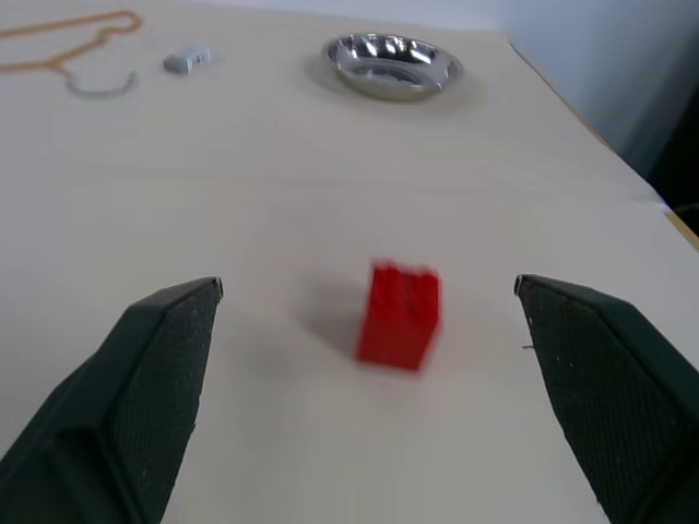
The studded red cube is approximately 31 mm in width.
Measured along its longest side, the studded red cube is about 47 mm.
